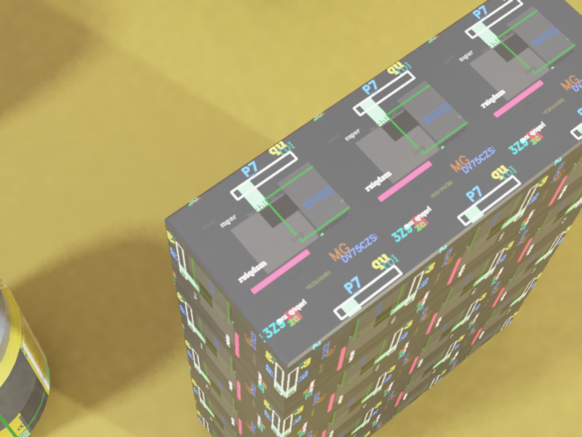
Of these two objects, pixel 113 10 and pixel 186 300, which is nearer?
pixel 186 300

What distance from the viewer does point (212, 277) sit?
0.32m

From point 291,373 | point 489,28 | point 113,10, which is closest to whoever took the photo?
point 291,373

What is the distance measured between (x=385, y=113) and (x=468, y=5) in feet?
1.09

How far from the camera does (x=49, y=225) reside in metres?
0.58

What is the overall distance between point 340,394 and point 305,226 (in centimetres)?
9.2

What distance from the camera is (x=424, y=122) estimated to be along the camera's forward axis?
34.7 centimetres

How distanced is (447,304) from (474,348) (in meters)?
0.15

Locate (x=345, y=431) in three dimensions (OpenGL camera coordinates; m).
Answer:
(0.024, -0.095, -0.468)

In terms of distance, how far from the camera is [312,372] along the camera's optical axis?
335mm

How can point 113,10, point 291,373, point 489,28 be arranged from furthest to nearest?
point 113,10, point 489,28, point 291,373

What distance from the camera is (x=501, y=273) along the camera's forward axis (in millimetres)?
429

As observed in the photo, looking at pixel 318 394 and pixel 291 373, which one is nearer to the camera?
pixel 291 373

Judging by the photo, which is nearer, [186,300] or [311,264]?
[311,264]

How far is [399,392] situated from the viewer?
1.595ft

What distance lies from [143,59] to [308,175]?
1.041 feet

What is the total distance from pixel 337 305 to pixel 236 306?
0.03m

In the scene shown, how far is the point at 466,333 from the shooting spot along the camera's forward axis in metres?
0.49

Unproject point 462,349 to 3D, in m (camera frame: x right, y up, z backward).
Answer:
(0.085, -0.065, -0.518)

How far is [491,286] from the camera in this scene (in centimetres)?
43.7

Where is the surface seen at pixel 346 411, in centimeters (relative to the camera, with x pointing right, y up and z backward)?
(2.3, -7.9, -43.1)

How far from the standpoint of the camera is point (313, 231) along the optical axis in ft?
1.07

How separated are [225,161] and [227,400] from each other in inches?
7.95
